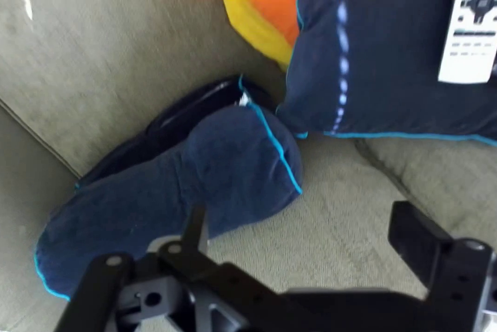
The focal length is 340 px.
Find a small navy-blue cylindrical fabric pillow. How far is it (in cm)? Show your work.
Position in the image: (231, 170)
Edge pixels: (37, 247), (295, 142)
Size in the image = √((295 - 37)² + (247 - 142)²) = 279 px
Physical size ≈ 40.8 cm
Depth = focal length · physical size / size in the image = 340 · 40.8 / 279 = 49.7 cm
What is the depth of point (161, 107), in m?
0.702
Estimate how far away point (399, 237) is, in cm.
15.3
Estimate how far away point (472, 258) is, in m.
0.110
